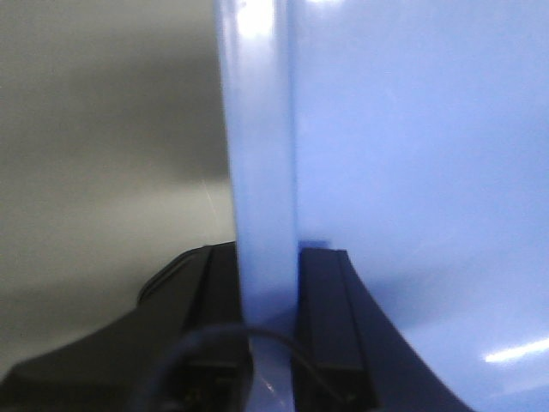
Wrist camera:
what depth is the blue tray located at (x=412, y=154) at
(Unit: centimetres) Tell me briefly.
Close to 12.1 cm.
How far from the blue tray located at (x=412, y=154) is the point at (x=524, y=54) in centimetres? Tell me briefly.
~4.1 cm
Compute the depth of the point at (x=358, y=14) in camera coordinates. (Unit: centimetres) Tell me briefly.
Around 10.8 cm.
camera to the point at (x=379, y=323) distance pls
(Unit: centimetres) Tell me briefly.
I'd estimate 7.9 cm.
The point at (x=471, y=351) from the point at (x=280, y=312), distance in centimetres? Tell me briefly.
9.8 cm
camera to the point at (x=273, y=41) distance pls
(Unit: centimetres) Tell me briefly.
Looks like 6.9 cm.
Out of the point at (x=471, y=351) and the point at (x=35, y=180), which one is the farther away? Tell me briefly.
The point at (x=35, y=180) is the more distant one.
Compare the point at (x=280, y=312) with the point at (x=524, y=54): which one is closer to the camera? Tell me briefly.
The nearer one is the point at (x=280, y=312).
